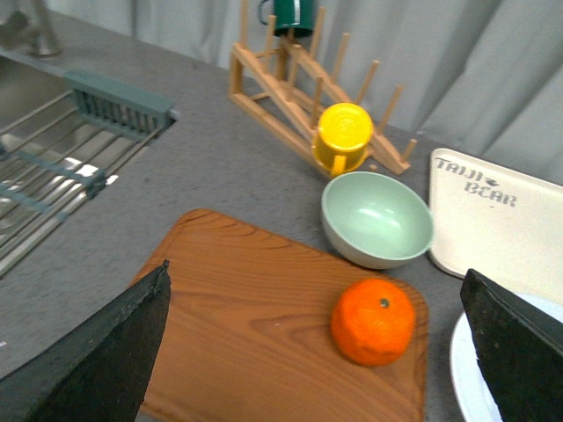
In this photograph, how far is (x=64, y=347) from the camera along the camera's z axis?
0.07 m

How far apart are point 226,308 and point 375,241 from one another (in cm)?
20.7

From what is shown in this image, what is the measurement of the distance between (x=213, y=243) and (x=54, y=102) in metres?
0.43

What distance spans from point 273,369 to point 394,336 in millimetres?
112

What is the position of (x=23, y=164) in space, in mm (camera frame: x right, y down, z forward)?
(-376, -75, 507)

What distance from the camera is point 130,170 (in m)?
0.47

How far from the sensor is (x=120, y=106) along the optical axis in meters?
0.59

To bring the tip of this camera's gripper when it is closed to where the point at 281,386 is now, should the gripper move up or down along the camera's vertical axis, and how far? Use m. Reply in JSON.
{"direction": "down", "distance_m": 0.131}

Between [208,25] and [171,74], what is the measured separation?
12.0cm

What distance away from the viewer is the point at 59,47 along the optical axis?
66.1 centimetres

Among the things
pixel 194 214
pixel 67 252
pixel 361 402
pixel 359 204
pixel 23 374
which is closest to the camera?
pixel 23 374

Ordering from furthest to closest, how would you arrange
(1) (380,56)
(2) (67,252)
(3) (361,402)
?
(1) (380,56) → (2) (67,252) → (3) (361,402)

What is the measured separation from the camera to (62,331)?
316 mm

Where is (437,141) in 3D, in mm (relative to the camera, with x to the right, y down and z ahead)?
(294, -142, 657)

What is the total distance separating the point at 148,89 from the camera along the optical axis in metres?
0.62

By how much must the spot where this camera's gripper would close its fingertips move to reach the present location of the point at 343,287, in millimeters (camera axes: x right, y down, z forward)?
(58, 59, 286)

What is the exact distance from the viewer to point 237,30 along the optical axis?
64.4 centimetres

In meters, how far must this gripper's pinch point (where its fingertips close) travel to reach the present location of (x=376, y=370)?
0.28

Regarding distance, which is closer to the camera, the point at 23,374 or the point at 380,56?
the point at 23,374

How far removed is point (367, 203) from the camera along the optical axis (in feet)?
1.53

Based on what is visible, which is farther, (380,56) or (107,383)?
(380,56)

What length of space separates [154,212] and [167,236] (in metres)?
0.05

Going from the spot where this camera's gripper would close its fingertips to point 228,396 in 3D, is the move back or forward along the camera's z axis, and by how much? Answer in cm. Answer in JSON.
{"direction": "forward", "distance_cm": 19.4}

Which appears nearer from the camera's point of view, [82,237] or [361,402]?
[361,402]

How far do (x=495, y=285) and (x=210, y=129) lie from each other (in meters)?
0.53

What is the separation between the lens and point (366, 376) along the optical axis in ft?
1.07

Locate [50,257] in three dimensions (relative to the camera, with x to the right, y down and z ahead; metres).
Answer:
(-0.241, 0.043, 0.364)
